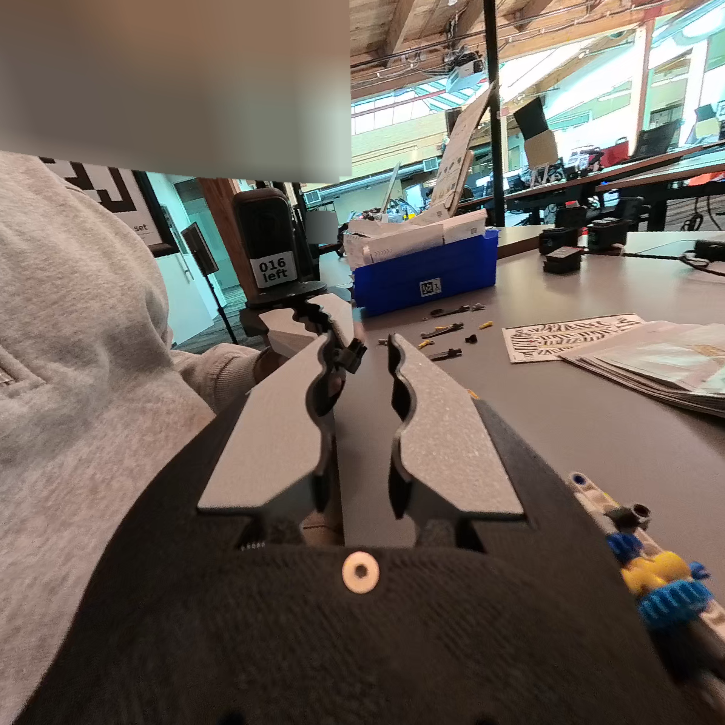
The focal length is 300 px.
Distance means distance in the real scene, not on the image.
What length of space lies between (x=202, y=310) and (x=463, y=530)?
4939mm

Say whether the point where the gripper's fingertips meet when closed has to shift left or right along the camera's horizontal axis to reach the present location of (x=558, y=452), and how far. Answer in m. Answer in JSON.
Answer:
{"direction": "right", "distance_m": 0.137}

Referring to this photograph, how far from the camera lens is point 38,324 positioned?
16.6 cm

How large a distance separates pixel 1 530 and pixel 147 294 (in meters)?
0.19

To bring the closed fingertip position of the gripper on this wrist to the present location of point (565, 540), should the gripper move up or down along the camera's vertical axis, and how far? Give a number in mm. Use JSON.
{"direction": "down", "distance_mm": 48}

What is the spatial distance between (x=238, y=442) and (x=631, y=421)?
26.9 cm

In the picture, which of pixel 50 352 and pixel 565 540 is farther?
pixel 50 352

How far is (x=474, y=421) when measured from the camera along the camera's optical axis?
8.5 cm

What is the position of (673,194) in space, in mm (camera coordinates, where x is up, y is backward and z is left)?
(922, -1666, -1706)

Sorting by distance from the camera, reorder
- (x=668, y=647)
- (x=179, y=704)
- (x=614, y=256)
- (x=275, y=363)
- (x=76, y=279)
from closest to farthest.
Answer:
(x=179, y=704) → (x=668, y=647) → (x=76, y=279) → (x=275, y=363) → (x=614, y=256)

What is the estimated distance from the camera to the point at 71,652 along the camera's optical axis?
4.5 centimetres

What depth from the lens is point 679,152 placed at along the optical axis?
190.2 centimetres

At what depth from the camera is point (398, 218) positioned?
1977 mm

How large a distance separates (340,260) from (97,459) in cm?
157.3

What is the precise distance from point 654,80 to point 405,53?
159.54 inches

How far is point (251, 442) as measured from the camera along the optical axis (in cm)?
7.8

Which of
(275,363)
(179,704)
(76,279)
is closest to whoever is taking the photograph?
(179,704)

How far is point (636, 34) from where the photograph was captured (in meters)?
4.95

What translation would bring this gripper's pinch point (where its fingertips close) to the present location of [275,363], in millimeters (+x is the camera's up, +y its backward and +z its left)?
(-16, -146, 86)

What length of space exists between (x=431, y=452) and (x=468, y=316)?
45.5 cm

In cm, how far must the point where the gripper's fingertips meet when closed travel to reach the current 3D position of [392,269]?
45.8

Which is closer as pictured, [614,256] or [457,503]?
[457,503]

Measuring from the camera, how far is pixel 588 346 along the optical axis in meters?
0.32

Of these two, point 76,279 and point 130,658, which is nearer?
point 130,658

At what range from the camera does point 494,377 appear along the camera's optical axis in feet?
1.04

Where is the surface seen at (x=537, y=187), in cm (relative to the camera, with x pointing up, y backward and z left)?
(143.2, -248.9, -143.2)

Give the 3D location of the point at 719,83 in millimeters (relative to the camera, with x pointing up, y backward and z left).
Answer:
(4049, -4410, -5171)
